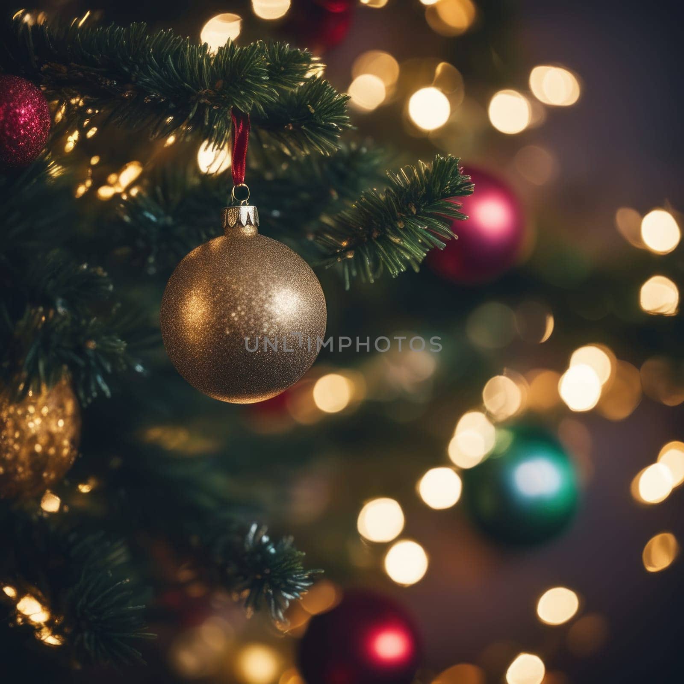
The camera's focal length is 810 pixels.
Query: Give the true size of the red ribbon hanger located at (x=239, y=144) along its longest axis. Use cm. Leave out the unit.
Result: 3.1
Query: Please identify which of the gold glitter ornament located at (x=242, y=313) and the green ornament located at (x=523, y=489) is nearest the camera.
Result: gold glitter ornament
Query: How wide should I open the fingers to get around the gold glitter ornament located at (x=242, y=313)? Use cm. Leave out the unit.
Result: 6.5
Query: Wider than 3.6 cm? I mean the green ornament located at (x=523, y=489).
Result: Yes.
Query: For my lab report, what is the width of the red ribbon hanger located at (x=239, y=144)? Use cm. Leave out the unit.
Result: 0.6
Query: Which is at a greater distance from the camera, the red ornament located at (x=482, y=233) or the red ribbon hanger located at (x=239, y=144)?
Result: red ornament
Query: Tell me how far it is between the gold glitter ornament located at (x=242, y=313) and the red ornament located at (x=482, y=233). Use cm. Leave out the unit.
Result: 19.0
